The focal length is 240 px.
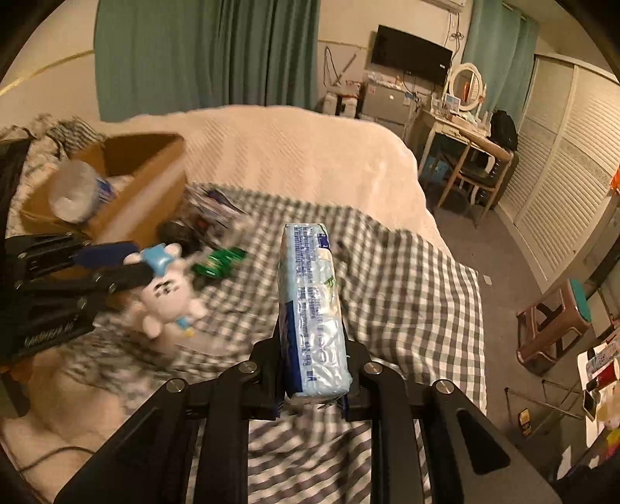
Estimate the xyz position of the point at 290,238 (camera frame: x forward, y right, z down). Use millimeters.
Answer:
(98, -8, -9)

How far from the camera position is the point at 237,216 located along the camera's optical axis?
0.354 meters

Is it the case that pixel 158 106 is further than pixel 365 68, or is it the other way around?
pixel 365 68

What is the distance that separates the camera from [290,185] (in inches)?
18.41

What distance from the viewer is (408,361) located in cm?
22.5

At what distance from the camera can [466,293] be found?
283mm

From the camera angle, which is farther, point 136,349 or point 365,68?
point 365,68

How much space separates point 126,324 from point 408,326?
14.34 inches

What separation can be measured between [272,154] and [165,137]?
0.250 meters

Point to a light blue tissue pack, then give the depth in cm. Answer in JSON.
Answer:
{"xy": [310, 295], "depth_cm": 8.4}

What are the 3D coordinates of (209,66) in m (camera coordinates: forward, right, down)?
(1.557, -0.948, -1.827)

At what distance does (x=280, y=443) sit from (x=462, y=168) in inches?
77.13

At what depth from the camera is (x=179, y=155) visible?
344mm

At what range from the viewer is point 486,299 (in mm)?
1203

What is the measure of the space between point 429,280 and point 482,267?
60.93 inches

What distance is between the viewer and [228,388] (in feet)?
0.209

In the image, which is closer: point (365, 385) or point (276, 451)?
point (365, 385)

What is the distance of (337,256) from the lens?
336mm
